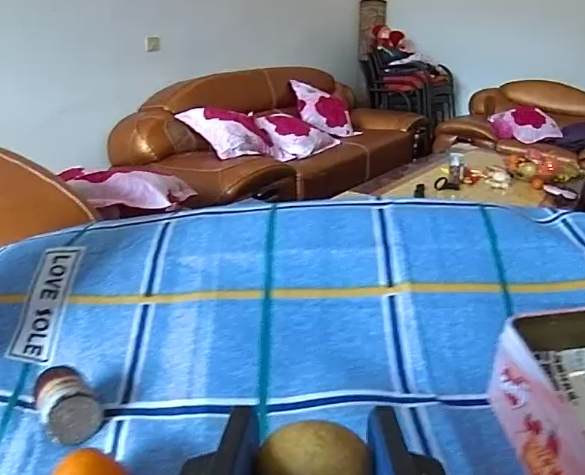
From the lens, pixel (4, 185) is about 91 centimetres away.
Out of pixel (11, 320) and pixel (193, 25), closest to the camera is pixel (11, 320).
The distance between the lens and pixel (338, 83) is 359 centimetres.
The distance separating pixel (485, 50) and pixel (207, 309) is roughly 419 centimetres.
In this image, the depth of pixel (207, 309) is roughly 27 centimetres.
